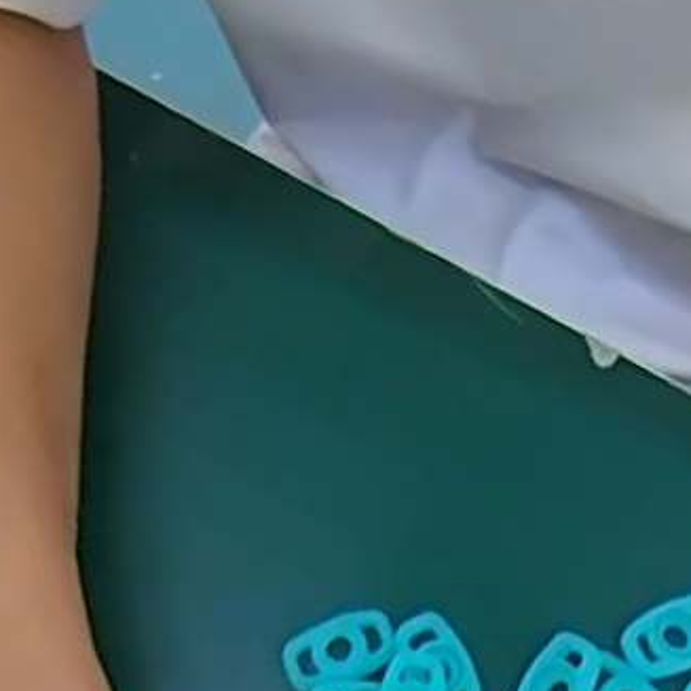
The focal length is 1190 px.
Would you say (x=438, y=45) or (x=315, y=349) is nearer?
(x=438, y=45)

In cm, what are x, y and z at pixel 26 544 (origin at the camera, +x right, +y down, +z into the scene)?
(-7.8, 4.9, 29.2)

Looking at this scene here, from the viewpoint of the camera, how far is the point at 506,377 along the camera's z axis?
1.559 feet

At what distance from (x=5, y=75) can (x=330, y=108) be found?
0.142 meters

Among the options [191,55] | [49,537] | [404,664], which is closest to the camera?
[49,537]

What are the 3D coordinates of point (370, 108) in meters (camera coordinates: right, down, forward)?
(0.010, -0.092, 0.459)

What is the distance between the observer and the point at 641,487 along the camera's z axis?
46.5 cm

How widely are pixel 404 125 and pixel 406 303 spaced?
0.228 feet

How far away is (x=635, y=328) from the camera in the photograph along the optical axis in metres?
0.446

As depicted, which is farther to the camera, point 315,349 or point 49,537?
point 315,349

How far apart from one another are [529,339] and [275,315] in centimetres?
10.5

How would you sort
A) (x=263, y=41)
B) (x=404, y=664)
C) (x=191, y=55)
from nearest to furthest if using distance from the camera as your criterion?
(x=404, y=664) < (x=263, y=41) < (x=191, y=55)

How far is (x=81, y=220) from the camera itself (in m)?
0.376

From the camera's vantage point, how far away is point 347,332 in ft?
1.509

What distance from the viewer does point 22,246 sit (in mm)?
351

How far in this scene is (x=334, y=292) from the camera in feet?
1.503

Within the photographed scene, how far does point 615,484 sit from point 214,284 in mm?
175

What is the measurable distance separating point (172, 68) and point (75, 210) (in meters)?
0.226

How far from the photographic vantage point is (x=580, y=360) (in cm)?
47.8

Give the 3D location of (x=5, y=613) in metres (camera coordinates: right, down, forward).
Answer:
(-0.079, 0.063, 0.280)

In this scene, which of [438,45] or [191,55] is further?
[191,55]

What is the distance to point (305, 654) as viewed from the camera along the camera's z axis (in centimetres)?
34.2

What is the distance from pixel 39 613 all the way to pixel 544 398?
0.249 meters
